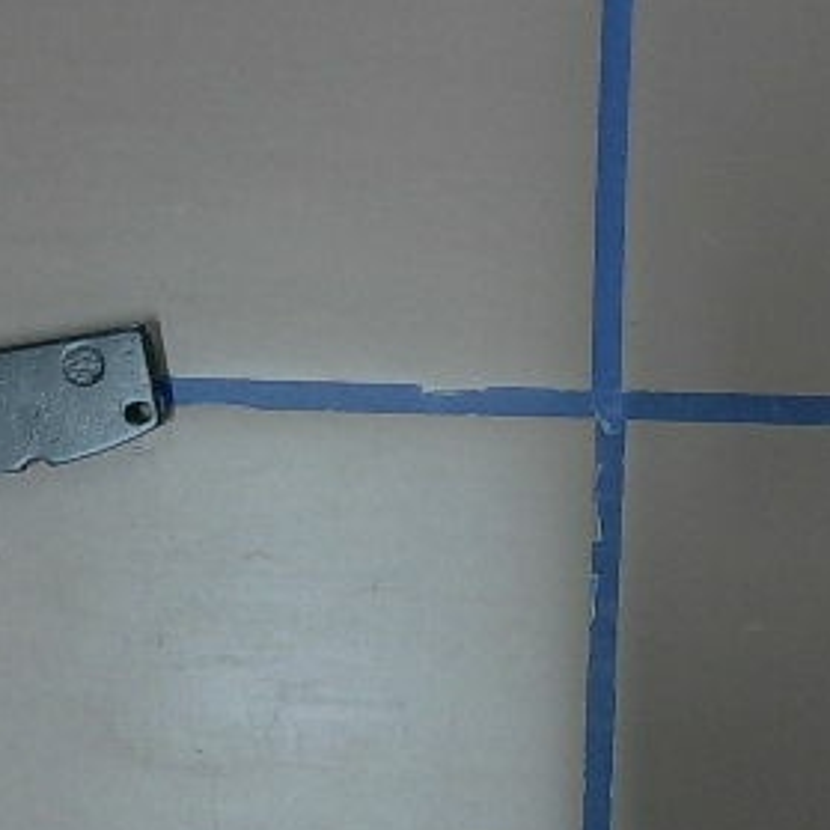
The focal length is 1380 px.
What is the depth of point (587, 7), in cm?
45.4
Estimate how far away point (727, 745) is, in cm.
47.2
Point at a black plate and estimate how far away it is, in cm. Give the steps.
Pixel: (31, 412)
Edges: (21, 344), (41, 462)
Span in the image = √((41 - 21)² + (462 - 344)²) = 120 px
True span ≈ 3.9 cm
Depth = focal length · true span / span in the image = 1380 · 3.9 / 120 = 44.9 cm
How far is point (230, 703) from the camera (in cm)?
47.5
